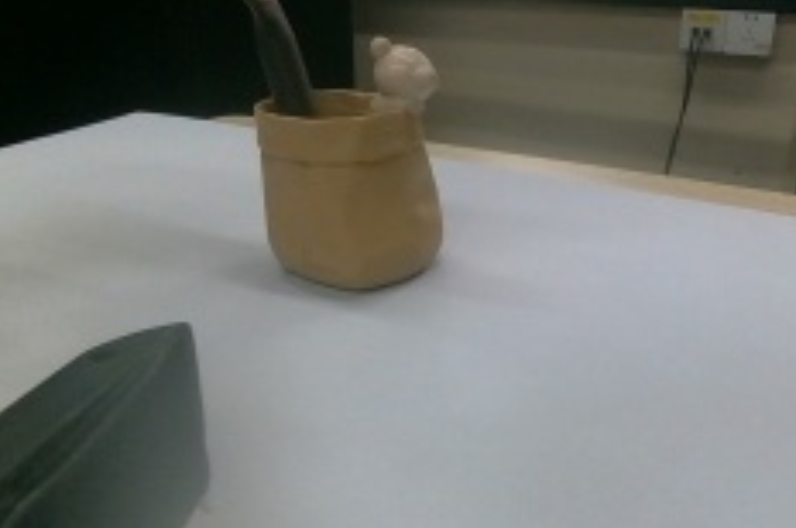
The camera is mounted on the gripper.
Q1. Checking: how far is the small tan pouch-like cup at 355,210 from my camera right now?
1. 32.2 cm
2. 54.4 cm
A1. 1

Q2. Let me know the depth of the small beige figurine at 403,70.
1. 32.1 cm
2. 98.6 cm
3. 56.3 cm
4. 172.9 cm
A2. 1

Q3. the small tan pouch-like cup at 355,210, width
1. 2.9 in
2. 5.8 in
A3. 1

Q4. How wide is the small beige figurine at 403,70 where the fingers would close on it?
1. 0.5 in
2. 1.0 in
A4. 2

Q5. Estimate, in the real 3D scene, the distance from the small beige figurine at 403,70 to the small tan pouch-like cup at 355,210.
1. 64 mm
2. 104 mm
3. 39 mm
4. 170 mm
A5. 1

